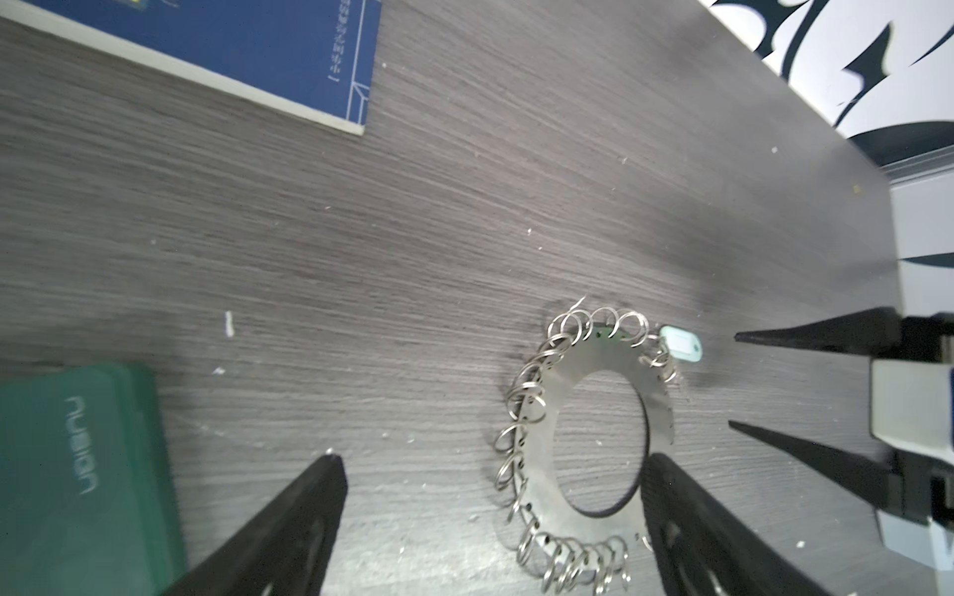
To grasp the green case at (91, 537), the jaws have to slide left.
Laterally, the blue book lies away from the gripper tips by 9.1 cm left.
